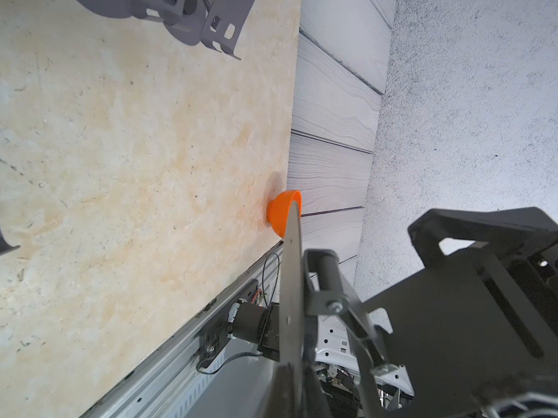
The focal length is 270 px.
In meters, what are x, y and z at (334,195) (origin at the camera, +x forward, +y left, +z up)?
(0.731, -0.151, 0.030)

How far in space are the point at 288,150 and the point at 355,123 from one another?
0.18 m

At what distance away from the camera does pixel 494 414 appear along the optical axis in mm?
73

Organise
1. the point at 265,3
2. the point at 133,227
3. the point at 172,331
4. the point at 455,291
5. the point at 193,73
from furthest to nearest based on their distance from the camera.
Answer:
1. the point at 265,3
2. the point at 172,331
3. the point at 193,73
4. the point at 133,227
5. the point at 455,291

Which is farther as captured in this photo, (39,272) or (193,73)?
(193,73)

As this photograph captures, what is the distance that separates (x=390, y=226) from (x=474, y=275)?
0.62 metres

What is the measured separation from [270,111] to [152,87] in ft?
1.02

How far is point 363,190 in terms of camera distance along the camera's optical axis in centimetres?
71.0

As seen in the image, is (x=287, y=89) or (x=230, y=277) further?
(x=287, y=89)

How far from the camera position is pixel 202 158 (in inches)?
14.60

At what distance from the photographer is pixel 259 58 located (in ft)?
1.58

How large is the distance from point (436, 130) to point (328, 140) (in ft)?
0.81

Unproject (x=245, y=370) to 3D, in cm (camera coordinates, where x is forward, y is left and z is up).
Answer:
(63.5, 7.7, -35.8)

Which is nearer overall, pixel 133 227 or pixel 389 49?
pixel 133 227

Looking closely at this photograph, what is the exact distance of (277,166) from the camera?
651mm

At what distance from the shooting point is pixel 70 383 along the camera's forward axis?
23.9 cm

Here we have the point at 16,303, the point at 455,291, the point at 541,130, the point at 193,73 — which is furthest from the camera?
the point at 541,130

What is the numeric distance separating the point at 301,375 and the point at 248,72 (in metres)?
0.45

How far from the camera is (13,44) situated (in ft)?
0.58

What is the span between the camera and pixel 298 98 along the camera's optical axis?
27.39 inches

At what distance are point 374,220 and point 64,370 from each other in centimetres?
66.0

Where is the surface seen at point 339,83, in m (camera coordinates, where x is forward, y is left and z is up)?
(0.668, -0.149, 0.282)

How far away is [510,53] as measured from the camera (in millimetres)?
560
